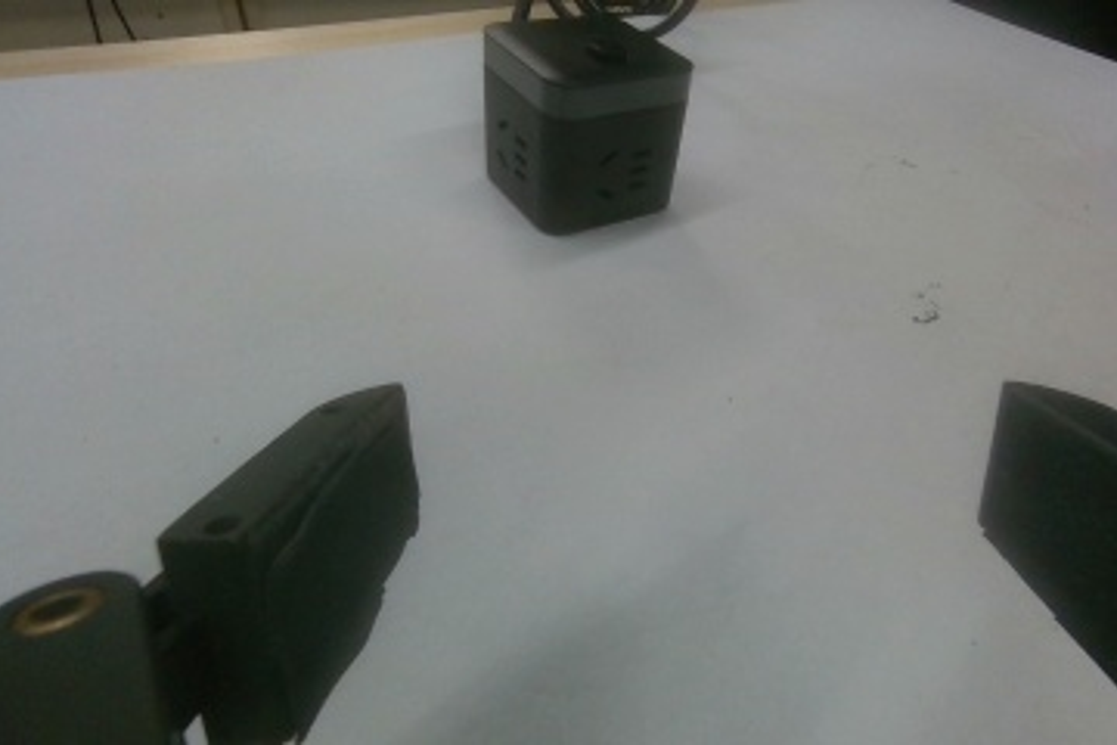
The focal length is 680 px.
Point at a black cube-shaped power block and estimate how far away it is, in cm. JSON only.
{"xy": [591, 82], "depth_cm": 21.5}
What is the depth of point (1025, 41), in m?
0.522
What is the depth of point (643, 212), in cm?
26.5
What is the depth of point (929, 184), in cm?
32.2
